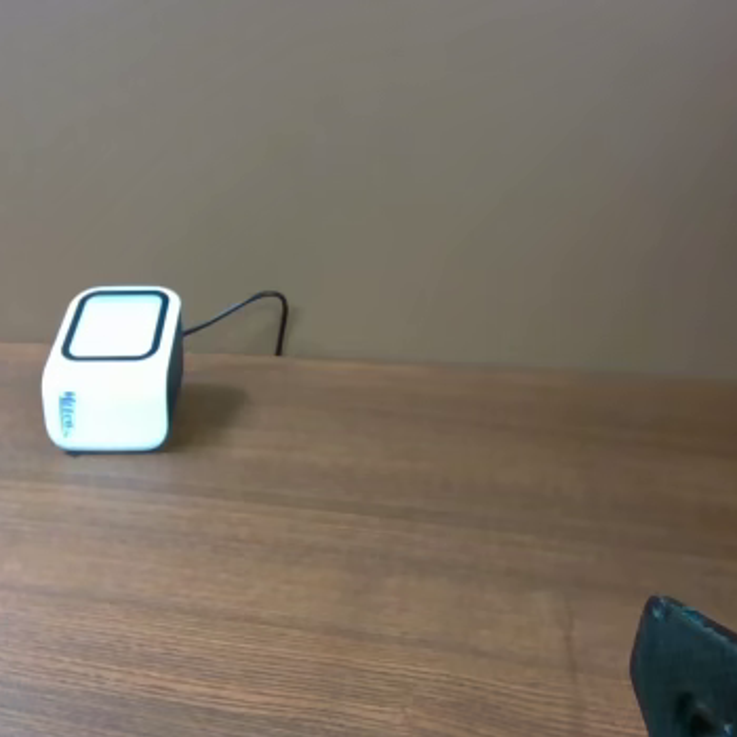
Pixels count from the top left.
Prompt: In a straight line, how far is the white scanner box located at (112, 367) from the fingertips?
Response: 41.1 cm, roughly.

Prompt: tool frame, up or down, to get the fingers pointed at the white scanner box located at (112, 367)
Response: The gripper should go down.

